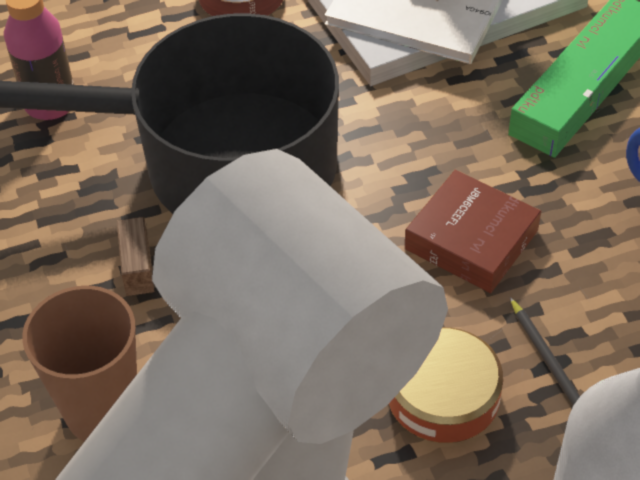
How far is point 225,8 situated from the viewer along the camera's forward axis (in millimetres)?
1247

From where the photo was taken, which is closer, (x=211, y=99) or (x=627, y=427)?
(x=627, y=427)

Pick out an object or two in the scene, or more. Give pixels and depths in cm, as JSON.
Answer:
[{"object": "block", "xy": [135, 256], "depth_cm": 105.1}, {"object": "cup", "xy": [81, 347], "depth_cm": 97.7}]

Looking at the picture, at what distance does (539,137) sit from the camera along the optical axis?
114.2 cm

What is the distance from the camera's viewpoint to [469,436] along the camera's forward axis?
96.9 cm

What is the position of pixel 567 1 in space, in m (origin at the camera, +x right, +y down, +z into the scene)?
(0.234, -0.225, 1.248)

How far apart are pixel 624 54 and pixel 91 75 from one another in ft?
1.594

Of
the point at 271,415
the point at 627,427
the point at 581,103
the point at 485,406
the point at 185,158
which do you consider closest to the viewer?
the point at 271,415

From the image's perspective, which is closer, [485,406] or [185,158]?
[485,406]

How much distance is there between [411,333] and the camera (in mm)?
581

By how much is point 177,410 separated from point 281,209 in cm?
9.7

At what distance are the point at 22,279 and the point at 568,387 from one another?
445 mm

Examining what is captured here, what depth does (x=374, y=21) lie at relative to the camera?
121.0 cm

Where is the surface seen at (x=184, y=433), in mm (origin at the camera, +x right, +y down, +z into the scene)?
(-58, 83, 565)

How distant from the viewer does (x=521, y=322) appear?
40.68 inches

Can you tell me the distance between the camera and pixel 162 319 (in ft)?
3.445

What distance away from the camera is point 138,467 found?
0.566 m

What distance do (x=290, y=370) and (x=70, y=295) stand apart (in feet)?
1.406
